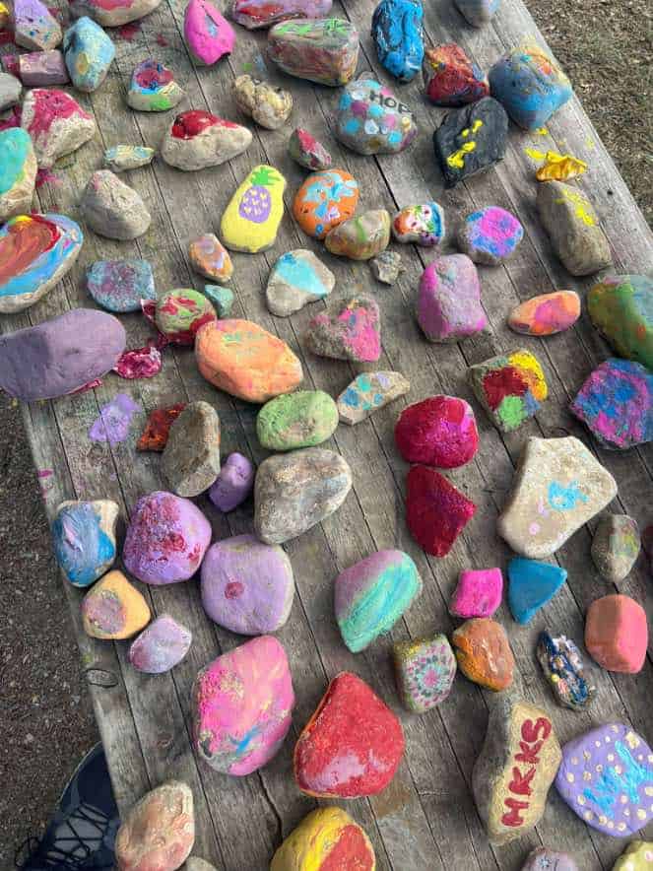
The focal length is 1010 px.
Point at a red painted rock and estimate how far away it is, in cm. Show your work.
Position in the image: (349, 743)
Opposite edges: (330, 797), (367, 686)
Apparent size = sqrt((367 - 330)^2 + (797 - 686)^2) = 117 px
Real size ≈ 7.3 cm
Distance from the camera = focal length * real size / apparent size = 1010 * 7.3 / 117 = 63.0 cm
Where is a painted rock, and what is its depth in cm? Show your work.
Position in the image: (515, 770)
Opposite edges: (503, 842), (523, 701)
Apparent size = sqrt((523 - 503)^2 + (842 - 701)^2) = 142 px
Real size ≈ 9.1 cm
Distance from the camera = focal length * real size / apparent size = 1010 * 9.1 / 142 = 64.7 cm
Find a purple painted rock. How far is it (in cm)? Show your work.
Position in the image: (247, 585)
Opposite edges: (223, 539), (272, 632)
Apparent size = sqrt((272 - 223)^2 + (632 - 539)^2) = 105 px
Real size ≈ 6.9 cm
Distance from the camera = focal length * real size / apparent size = 1010 * 6.9 / 105 = 66.4 cm
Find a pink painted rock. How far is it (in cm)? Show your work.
Position in the image: (242, 706)
Opposite edges: (223, 771), (265, 636)
Apparent size = sqrt((265 - 223)^2 + (771 - 636)^2) = 141 px
Real size ≈ 8.9 cm
Distance from the camera = focal length * real size / apparent size = 1010 * 8.9 / 141 = 63.8 cm
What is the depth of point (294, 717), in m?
0.66
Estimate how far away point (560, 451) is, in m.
0.71
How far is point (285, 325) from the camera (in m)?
0.74
